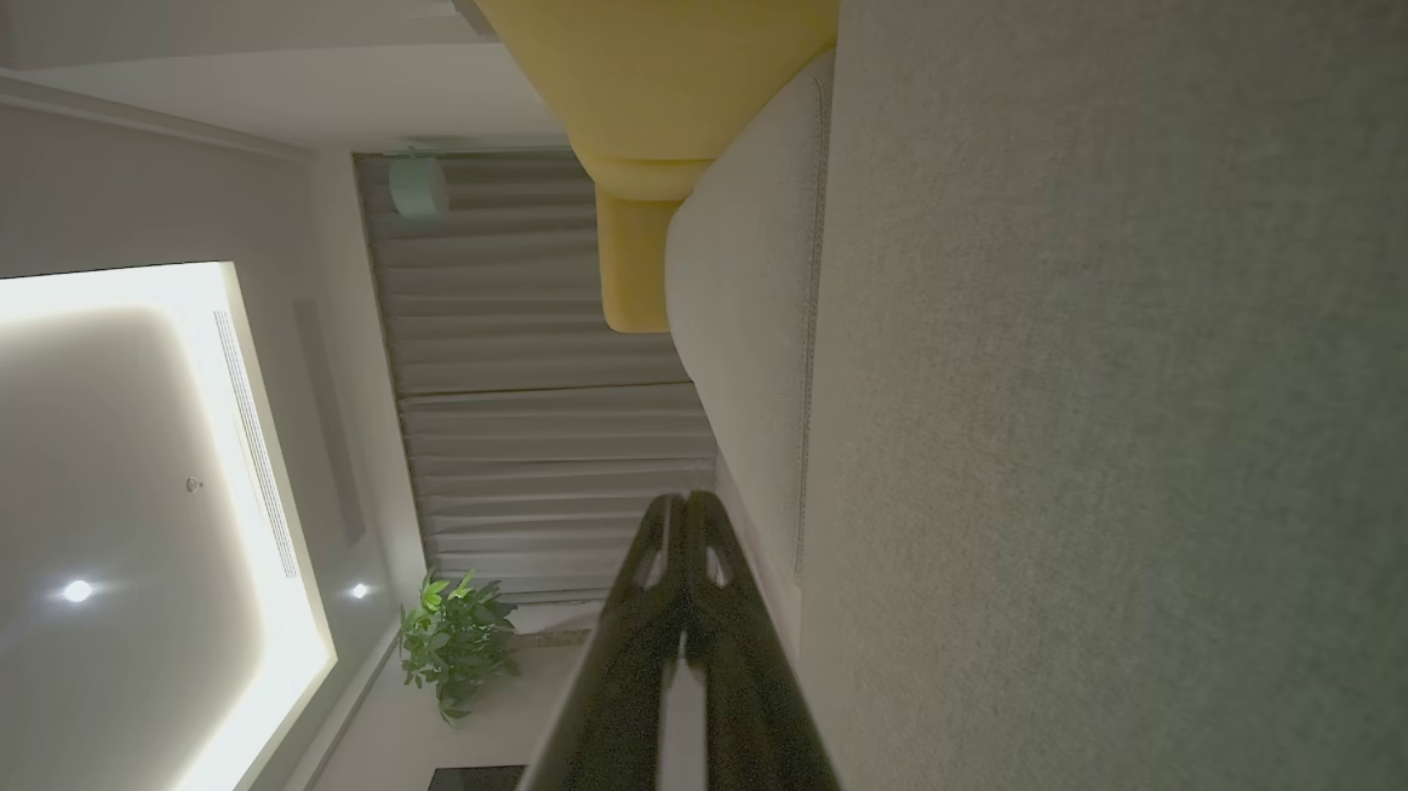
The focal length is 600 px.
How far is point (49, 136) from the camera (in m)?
1.83
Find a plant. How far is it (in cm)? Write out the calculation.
Pixel: (454, 629)
Edge pixels: (455, 586), (463, 715)
Size in the image = √((463 − 455)² + (715 − 586)²) = 129 px
Physical size ≈ 73.4 cm
Depth = focal length × physical size ÷ size in the image = 600 × 73.4 ÷ 129 = 341.4 cm
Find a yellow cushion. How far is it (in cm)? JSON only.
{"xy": [654, 56], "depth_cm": 61.8}
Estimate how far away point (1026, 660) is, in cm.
17.3
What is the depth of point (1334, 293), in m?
0.09
